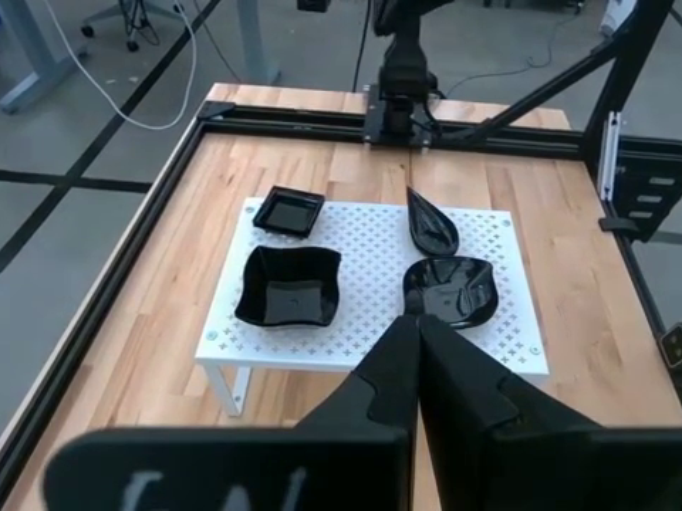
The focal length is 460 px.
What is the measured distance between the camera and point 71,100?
2.635 meters

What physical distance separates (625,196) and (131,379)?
35.27 inches

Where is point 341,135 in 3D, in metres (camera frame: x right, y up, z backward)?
(0.003, 0.227, -0.875)

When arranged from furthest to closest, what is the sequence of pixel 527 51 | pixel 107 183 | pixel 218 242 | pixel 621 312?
pixel 527 51 > pixel 107 183 > pixel 218 242 > pixel 621 312

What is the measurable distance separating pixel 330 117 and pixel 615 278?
585 mm

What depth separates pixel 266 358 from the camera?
41.6 cm

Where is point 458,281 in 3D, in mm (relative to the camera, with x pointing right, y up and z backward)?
(113, -25, -435)

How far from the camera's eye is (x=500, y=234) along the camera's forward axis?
51.6cm

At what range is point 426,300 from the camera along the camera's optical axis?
0.419 metres

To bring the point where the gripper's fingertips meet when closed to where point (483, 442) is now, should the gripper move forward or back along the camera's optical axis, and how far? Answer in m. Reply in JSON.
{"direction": "back", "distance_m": 0.050}

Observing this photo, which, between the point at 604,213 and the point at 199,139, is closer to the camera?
the point at 604,213

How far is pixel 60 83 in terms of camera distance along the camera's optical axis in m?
2.766

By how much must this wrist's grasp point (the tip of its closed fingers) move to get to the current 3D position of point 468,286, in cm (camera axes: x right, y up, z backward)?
(10.3, -0.9, -32.4)

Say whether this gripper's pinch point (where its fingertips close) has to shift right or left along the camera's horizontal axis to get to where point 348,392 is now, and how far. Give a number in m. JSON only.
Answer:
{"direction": "left", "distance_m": 0.018}

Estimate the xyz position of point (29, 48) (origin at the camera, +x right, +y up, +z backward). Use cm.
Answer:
(-169.0, 112.6, -263.5)

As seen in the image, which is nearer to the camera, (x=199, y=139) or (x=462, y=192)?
(x=462, y=192)

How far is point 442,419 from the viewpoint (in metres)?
0.079

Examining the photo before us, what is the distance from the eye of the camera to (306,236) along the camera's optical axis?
499 mm

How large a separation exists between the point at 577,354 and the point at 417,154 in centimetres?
45.7

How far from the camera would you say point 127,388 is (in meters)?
0.546

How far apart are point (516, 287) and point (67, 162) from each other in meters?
2.367

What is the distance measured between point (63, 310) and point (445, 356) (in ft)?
6.220

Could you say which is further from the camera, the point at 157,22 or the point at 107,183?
the point at 157,22

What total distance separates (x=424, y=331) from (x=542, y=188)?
2.558 feet

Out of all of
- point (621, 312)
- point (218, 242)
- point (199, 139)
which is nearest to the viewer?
point (621, 312)

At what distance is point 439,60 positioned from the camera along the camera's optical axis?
297.2cm

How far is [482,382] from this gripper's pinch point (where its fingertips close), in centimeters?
3.9
